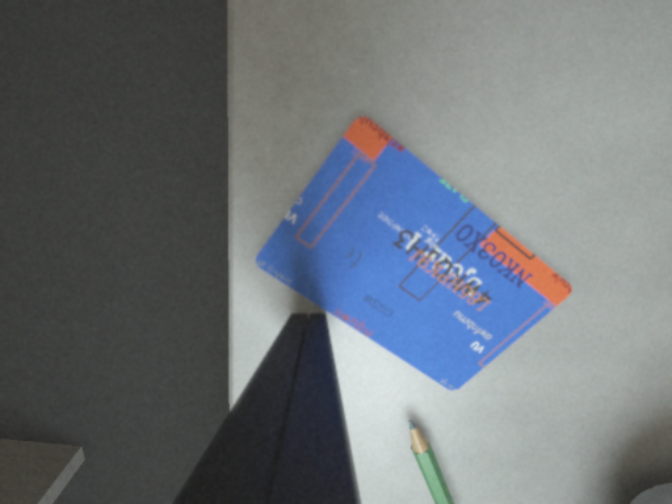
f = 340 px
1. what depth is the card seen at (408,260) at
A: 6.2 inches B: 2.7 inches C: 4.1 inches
C
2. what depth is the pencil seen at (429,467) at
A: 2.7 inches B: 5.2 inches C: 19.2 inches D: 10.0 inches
B
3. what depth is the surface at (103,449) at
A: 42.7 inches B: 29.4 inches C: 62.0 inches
A
